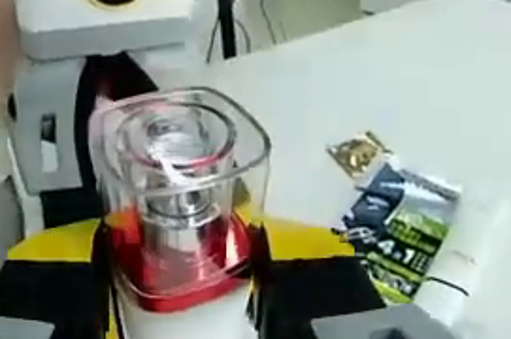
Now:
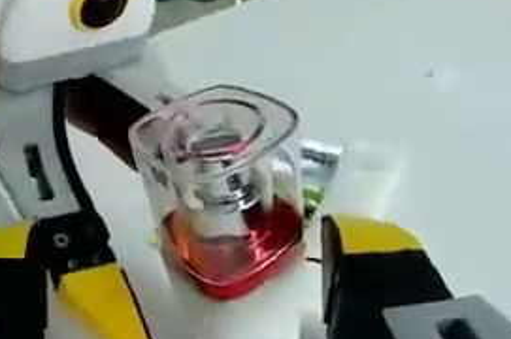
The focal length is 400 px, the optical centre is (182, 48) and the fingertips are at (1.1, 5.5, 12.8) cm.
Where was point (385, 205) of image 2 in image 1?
[490, 245]
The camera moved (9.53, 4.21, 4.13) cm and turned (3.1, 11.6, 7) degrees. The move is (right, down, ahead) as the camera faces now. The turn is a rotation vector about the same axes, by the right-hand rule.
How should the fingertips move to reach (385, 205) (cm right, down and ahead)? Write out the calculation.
Match in image 1: (490, 245)
Lens distortion: too large to triangulate
Estimated depth ≈ 25.1 cm
Right of the camera ≈ 15.0 cm
Down from the camera ≈ 11.5 cm
From the fingertips = (right, down, depth) - fingertips = (15.0, 11.5, 25.1) - (1.1, 5.5, 12.8) = (13.9, 6.0, 12.3) cm
Is that point where the fingertips would close? no
